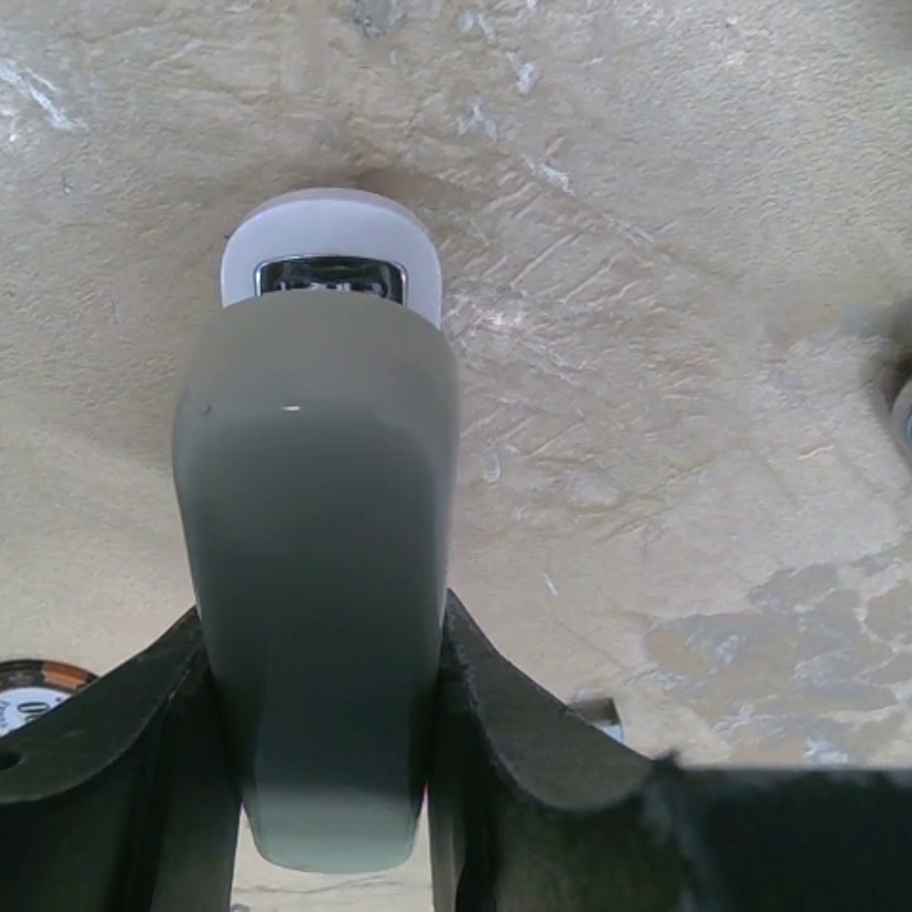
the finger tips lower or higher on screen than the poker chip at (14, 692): higher
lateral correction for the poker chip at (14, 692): left
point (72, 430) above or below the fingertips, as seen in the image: above
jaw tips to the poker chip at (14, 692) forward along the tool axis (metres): 0.006
